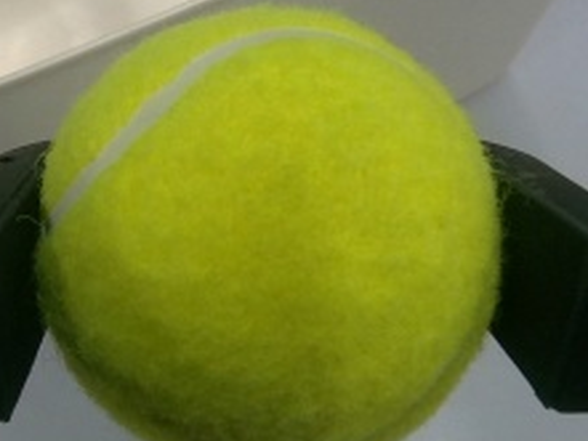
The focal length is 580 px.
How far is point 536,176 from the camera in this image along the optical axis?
0.310 ft

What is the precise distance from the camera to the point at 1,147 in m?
0.137

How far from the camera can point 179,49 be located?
7.7 cm

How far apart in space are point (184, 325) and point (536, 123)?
0.847 feet

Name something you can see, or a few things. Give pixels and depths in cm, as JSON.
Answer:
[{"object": "tennis ball", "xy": [270, 235], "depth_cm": 7.1}]

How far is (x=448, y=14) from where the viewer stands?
19.7 centimetres

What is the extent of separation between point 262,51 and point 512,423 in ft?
0.671

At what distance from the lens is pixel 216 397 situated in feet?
0.235

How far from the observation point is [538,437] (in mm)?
232

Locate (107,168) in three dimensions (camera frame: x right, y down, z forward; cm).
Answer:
(-2.4, -0.7, 7.3)

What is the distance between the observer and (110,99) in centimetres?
7.7

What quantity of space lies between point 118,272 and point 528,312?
0.059 metres

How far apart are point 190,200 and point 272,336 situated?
0.019m

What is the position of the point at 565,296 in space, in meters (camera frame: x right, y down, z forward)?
(0.035, 0.010, 0.082)

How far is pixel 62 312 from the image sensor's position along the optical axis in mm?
78
